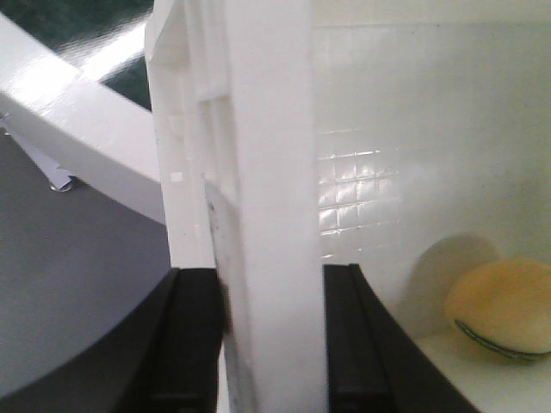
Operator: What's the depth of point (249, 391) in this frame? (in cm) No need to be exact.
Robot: Looks like 8cm.
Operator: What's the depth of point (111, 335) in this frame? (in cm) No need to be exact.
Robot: Looks like 8cm.
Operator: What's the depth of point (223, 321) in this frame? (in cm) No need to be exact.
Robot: Looks like 9cm.
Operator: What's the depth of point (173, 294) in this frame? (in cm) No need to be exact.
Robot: Looks like 10cm.
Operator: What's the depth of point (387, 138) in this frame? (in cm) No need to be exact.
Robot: Looks like 33cm.
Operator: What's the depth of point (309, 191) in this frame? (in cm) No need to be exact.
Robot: Looks like 8cm.
